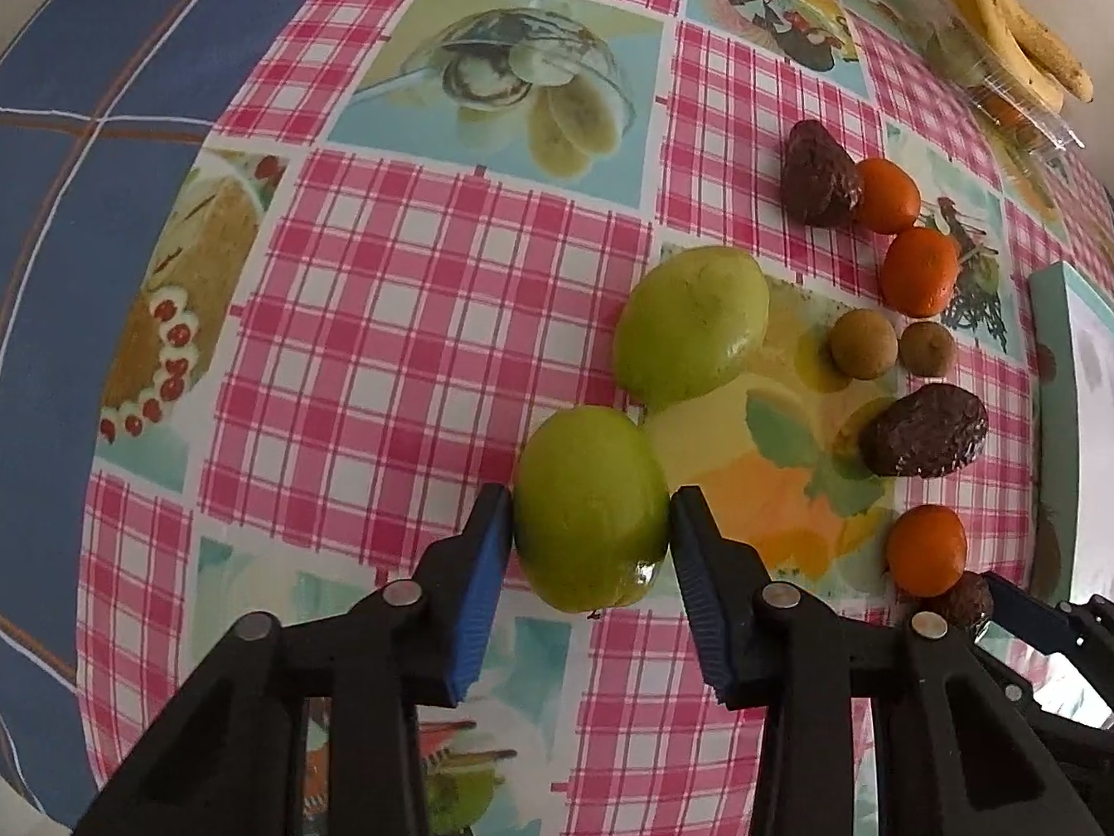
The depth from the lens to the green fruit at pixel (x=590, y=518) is 4in.
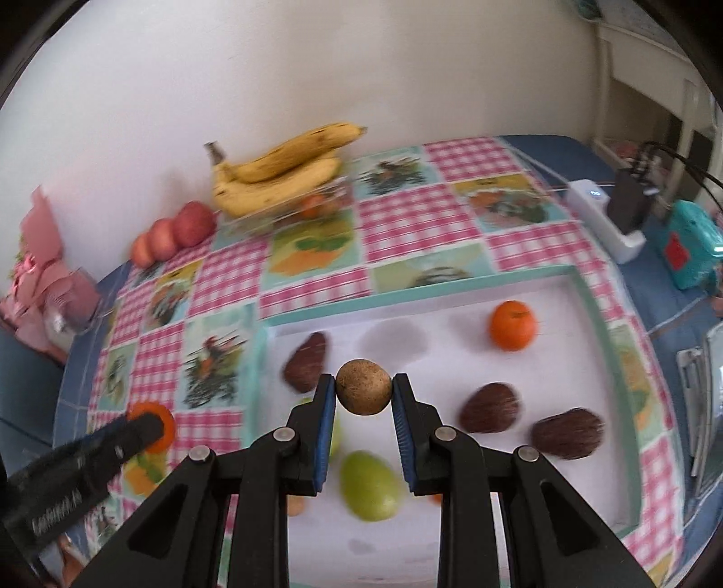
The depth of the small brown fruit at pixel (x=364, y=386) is 4in.
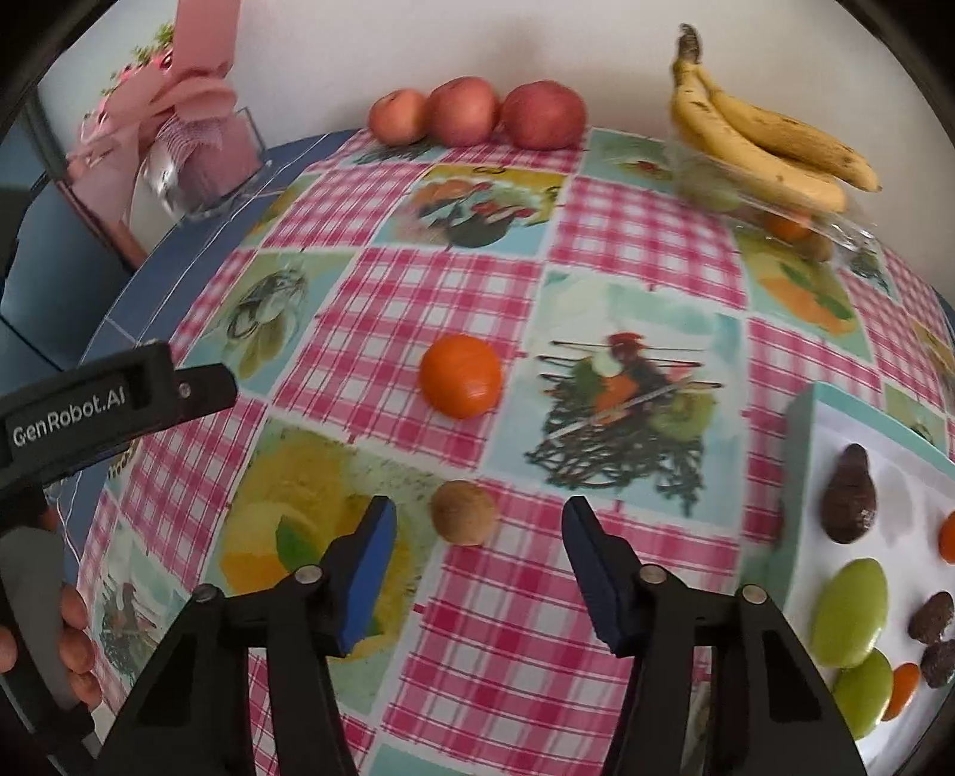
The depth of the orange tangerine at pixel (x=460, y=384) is 6in.
